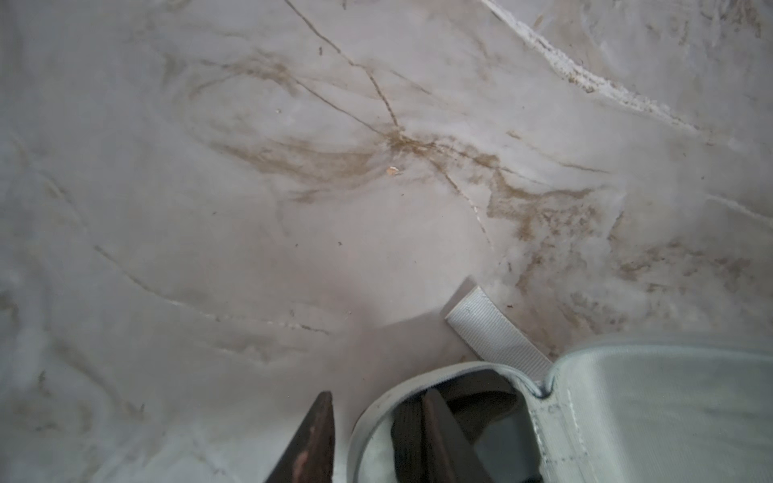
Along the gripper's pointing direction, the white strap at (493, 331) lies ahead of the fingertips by 0.037 m.
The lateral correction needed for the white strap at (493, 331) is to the right.
